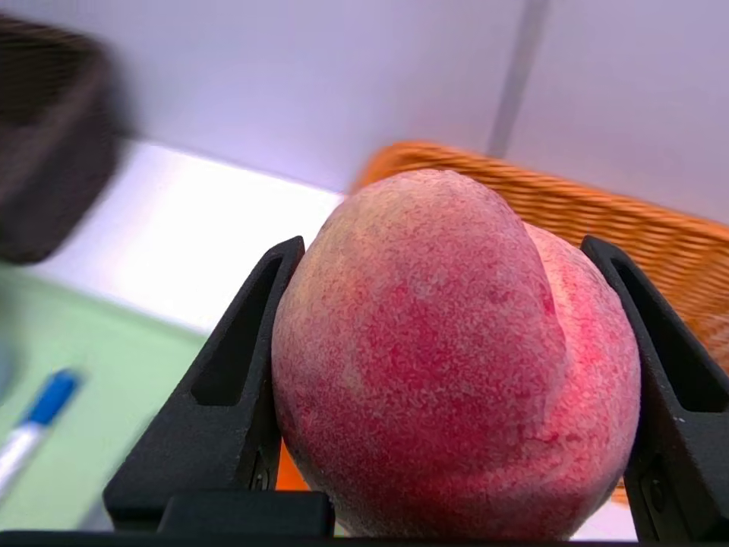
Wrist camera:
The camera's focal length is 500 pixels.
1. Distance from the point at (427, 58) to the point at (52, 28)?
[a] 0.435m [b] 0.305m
b
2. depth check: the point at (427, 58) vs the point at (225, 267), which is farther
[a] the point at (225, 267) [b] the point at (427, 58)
a
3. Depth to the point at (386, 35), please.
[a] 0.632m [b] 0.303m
b
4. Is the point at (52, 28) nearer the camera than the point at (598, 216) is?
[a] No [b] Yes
a
